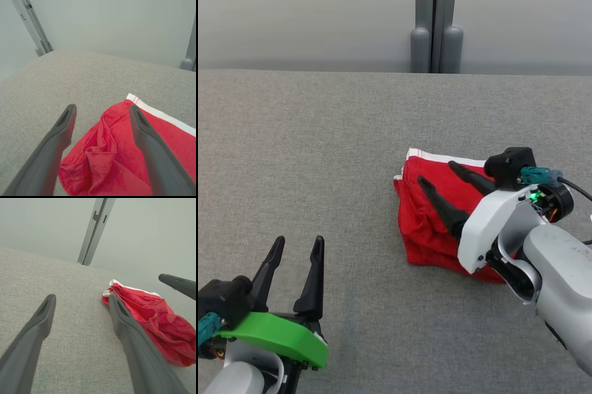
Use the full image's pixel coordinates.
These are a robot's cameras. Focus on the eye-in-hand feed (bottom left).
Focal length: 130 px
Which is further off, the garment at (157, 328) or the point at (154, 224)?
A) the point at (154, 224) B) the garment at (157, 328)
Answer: A)
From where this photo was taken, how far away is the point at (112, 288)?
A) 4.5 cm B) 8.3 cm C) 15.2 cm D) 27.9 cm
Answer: D)
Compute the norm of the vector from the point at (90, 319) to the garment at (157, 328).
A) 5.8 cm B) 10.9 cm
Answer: B)
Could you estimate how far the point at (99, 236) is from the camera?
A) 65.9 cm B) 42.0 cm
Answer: A)
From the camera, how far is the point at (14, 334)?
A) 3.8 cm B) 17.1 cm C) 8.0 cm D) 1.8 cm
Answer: B)
